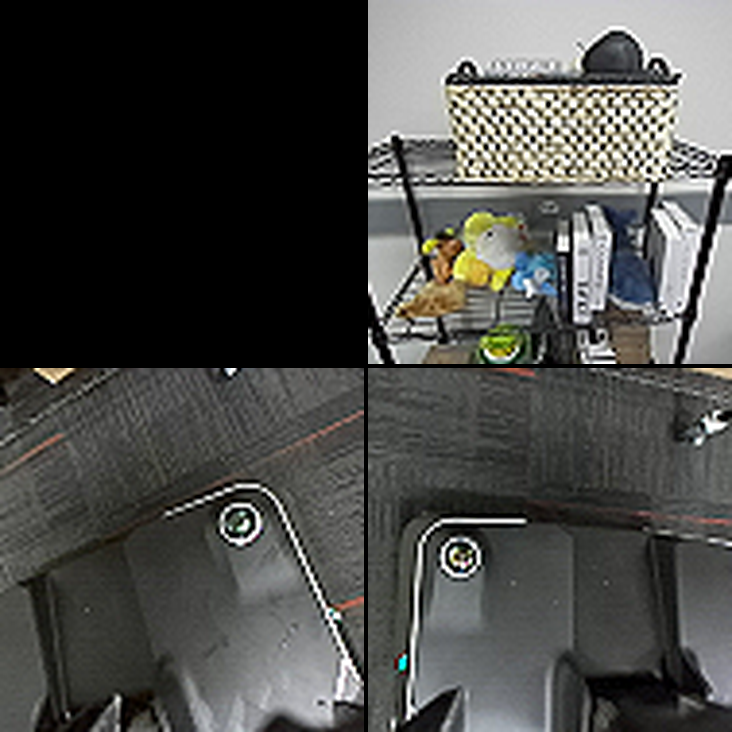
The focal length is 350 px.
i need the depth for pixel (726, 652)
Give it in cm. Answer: about 63.1 cm
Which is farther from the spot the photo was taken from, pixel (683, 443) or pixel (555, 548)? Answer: pixel (683, 443)
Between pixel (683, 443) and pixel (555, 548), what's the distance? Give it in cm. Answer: about 64.6 cm
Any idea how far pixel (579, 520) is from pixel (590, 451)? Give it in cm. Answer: about 17.5 cm
